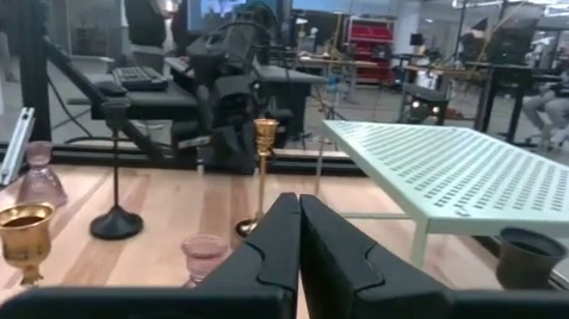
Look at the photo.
The point at x=186, y=212 sits 583 mm from the camera.
In the real scene, the point at x=26, y=248 and the point at x=127, y=199 are separated by 409 mm, point to point.
The point at x=127, y=199 has a depth from the camera of 601 mm.
The camera sees the point at x=26, y=248 at a depth of 206 mm.
The distance from the camera to the point at x=143, y=135 is 732 mm.
